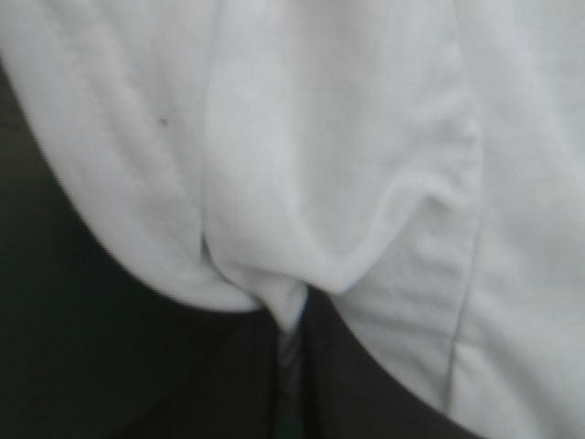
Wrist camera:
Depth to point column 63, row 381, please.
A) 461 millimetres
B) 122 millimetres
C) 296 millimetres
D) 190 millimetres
B
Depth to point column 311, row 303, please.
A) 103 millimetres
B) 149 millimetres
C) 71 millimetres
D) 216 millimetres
A
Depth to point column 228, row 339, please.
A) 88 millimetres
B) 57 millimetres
A
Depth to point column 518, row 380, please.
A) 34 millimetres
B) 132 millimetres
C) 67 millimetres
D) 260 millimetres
B
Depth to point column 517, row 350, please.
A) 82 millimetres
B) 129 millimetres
B
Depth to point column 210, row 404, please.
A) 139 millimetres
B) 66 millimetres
B
